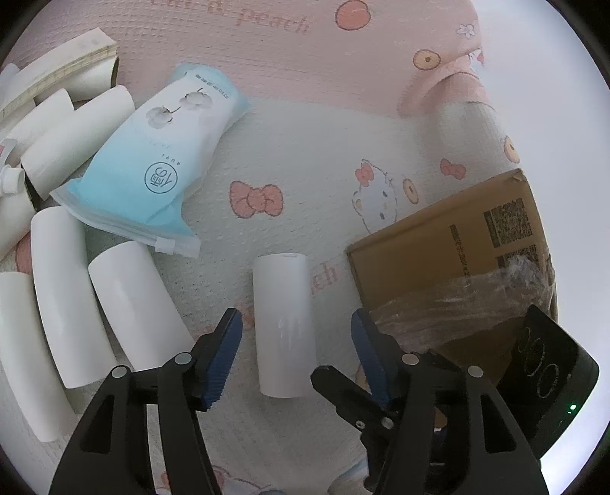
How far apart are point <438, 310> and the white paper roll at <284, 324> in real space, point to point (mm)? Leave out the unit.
136

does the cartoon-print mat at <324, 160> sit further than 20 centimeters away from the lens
yep

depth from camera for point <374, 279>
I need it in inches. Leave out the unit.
9.4

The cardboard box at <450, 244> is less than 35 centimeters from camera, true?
yep

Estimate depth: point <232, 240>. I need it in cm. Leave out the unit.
19.0

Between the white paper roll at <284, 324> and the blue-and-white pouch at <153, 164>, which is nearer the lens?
blue-and-white pouch

